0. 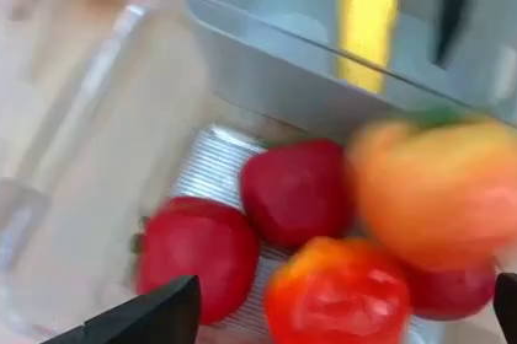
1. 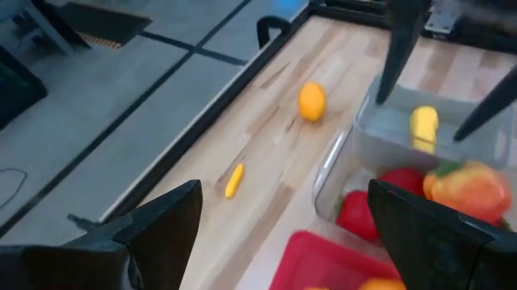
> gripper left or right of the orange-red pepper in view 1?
Left
